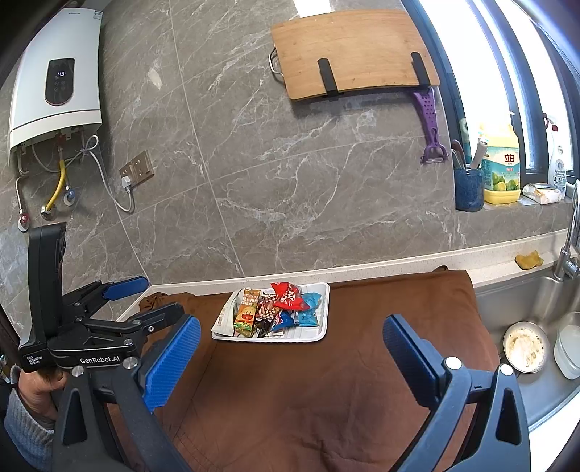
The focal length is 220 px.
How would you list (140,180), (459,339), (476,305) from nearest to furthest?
(459,339) < (476,305) < (140,180)

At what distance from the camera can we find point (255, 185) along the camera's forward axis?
0.528 m

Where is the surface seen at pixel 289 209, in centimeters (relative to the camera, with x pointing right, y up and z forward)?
(-0.2, 10.0, 53.9)

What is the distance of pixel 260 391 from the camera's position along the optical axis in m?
0.360

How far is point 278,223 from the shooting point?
56.2cm

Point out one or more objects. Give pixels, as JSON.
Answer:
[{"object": "snacks", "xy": [276, 309]}]

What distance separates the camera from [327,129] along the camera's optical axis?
433 millimetres

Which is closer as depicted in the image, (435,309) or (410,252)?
(435,309)

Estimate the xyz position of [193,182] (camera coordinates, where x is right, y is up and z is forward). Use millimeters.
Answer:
(-272, 189, 556)

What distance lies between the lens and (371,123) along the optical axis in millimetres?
406

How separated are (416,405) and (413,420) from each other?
2.9cm

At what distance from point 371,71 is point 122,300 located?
1.028m

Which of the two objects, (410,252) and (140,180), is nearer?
(410,252)

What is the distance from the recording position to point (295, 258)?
599 millimetres

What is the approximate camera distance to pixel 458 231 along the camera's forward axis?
0.463 metres

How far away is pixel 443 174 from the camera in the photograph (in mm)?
413

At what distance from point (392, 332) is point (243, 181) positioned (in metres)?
0.510

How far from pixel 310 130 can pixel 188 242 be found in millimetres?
491
